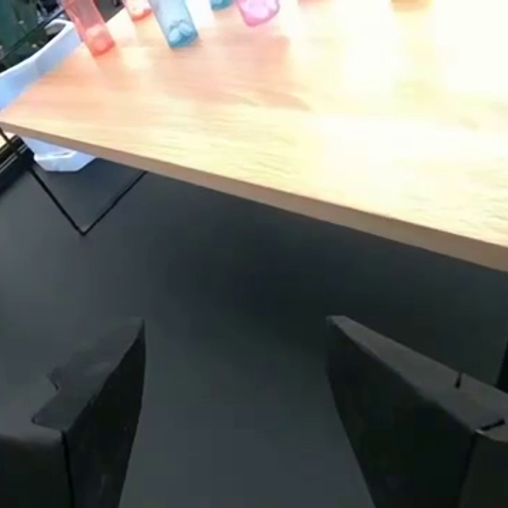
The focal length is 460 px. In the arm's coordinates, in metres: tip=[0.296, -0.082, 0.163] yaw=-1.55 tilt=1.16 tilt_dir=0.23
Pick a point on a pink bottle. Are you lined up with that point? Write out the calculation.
Pink bottle: pixel (95, 26)
Going straight down, the gripper lands: below the picture
Offset right in the picture: about -0.101 m
Offset up in the picture: about 0.328 m
Picture right, in the arm's axes = (cos(yaw), sin(yaw)) = (cos(-1.55), sin(-1.55)) = (0.021, -1.000)
Picture up, in the arm's axes = (-sin(yaw), cos(yaw)) = (1.000, 0.021)
Move = offset right * picture right + offset up * picture up = -0.101 * (0.021, -1.000) + 0.328 * (1.000, 0.021) = (0.326, 0.108) m
Goal = tip + move = (0.296, -0.082) + (0.326, 0.108) = (0.622, 0.026) m
Distance to move = sqrt(0.326^2 + 0.108^2) = 0.343 m
Lined up (within 0.02 m)? 0.343 >= 0.02, so no
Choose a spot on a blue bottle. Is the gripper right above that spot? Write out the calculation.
Blue bottle: pixel (179, 28)
Going straight down, the gripper lands: below the picture
Offset right in the picture: about -0.029 m
Offset up in the picture: about 0.270 m
Picture right, in the arm's axes = (cos(yaw), sin(yaw)) = (cos(-1.55), sin(-1.55)) = (0.021, -1.000)
Picture up, in the arm's axes = (-sin(yaw), cos(yaw)) = (1.000, 0.021)
Move = offset right * picture right + offset up * picture up = -0.029 * (0.021, -1.000) + 0.270 * (1.000, 0.021) = (0.269, 0.035) m
Goal = tip + move = (0.296, -0.082) + (0.269, 0.035) = (0.565, -0.047) m
Distance to move = sqrt(0.269^2 + 0.035^2) = 0.271 m
Lined up (within 0.02 m)? 0.271 >= 0.02, so no
